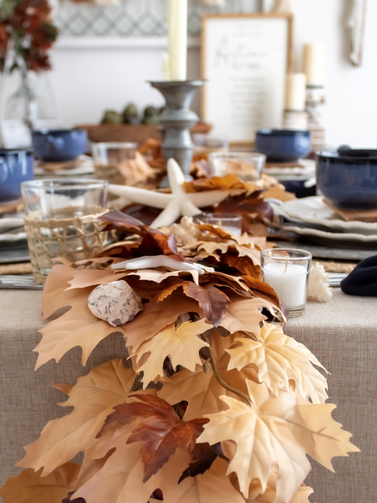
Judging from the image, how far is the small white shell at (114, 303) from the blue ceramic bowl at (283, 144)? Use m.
0.852 m

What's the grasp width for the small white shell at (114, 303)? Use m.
0.060 m

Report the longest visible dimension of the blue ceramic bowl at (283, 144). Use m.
0.117 m

